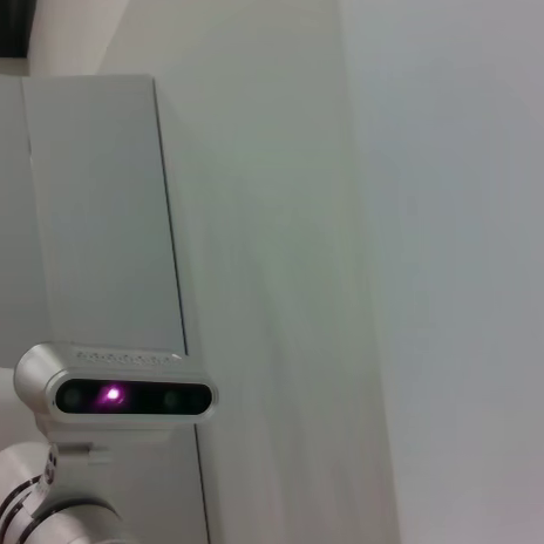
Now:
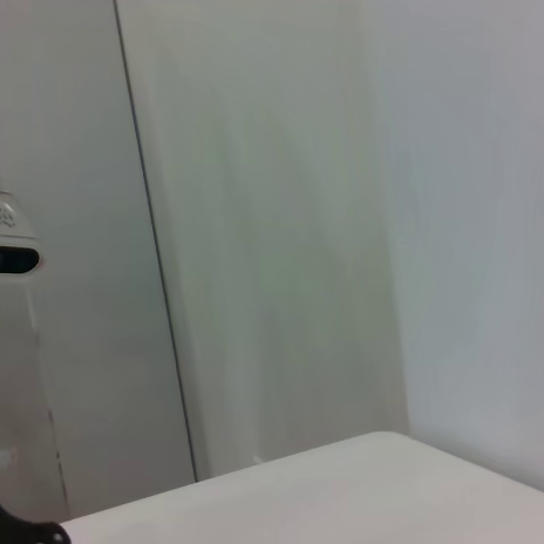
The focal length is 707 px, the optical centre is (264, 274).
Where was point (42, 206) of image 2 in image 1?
[80, 305]
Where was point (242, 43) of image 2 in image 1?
[269, 174]
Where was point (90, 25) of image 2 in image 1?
[135, 140]
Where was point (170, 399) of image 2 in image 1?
[191, 495]
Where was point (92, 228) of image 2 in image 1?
[125, 325]
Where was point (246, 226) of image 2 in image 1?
[268, 338]
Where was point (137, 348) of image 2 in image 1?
[162, 443]
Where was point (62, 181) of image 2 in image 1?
[100, 281]
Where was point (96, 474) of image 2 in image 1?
out of view
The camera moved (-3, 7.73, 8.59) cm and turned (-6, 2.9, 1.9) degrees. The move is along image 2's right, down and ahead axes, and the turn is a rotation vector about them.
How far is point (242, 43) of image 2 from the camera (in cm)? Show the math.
Match in image 1: (269, 174)
Lens distortion: small
With the camera's turn undone = (269, 174) rotated by (6, -2.9, -1.9) degrees = (228, 97)
Shift in y = 97 - 43 = 54 px
Pixels from centre = 97 - 274 = -177 px
Depth = (focal length × move down - pixels from centre × move ahead) / shift = (707 × 7.73 - (-177) × 8.59) / 54 = (5465.11 - (-1520.43)) / 54 = 6985.54 / 54 = 129.4 cm
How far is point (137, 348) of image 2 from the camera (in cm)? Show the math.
Match in image 1: (162, 443)
Lens distortion: small
With the camera's turn undone = (162, 443) rotated by (6, -2.9, -1.9) degrees = (132, 371)
Shift in y = 371 - 348 = 23 px
Pixels from centre = 371 - 274 = 97 px
Depth = (focal length × move down - pixels from centre × move ahead) / shift = (707 × 7.73 - 97 × 8.59) / 23 = (5465.11 - 833.23) / 23 = 4631.88 / 23 = 201.4 cm
